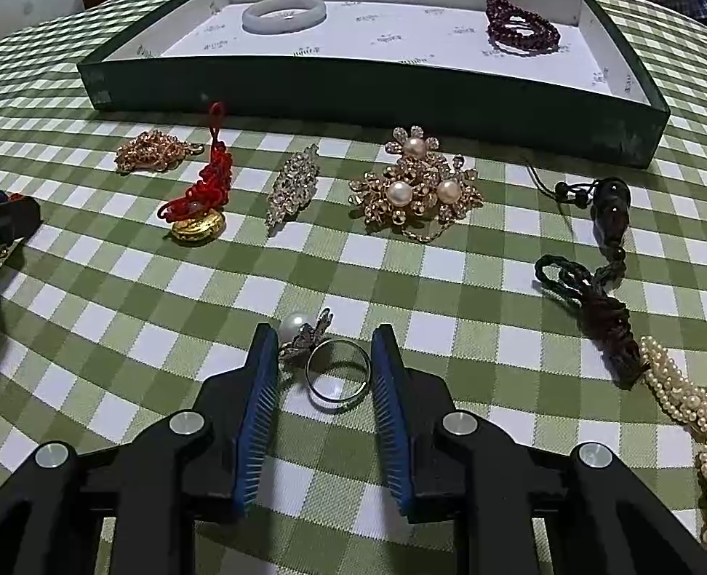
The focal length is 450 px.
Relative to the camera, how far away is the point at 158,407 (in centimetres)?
12.6

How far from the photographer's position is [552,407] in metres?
0.122

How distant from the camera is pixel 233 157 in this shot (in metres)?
0.200

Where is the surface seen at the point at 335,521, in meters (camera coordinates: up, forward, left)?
(-0.062, 0.106, 0.004)

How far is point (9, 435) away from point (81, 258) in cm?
8.2

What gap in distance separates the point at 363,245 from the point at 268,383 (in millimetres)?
75

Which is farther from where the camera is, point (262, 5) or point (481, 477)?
point (262, 5)

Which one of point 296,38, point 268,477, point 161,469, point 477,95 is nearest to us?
point 161,469

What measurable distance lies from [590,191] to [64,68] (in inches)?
16.20

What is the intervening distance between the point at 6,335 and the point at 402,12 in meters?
0.348

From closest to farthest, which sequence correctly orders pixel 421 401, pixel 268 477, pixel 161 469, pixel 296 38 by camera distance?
1. pixel 161 469
2. pixel 421 401
3. pixel 268 477
4. pixel 296 38

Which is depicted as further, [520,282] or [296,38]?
[296,38]

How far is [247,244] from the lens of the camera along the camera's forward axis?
0.166 metres

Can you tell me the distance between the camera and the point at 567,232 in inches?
6.44

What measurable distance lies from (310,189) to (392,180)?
0.115 feet

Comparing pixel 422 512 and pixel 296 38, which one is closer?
pixel 422 512

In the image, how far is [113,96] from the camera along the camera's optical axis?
0.748ft

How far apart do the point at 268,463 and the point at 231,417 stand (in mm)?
38

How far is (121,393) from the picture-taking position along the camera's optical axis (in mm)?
128

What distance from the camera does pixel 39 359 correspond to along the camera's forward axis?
5.29 inches

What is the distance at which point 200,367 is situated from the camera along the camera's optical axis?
5.30 inches

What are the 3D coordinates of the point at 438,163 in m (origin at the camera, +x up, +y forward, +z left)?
(0.048, 0.169, -0.034)

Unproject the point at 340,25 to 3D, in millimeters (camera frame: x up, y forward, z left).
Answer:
(197, 297, 8)
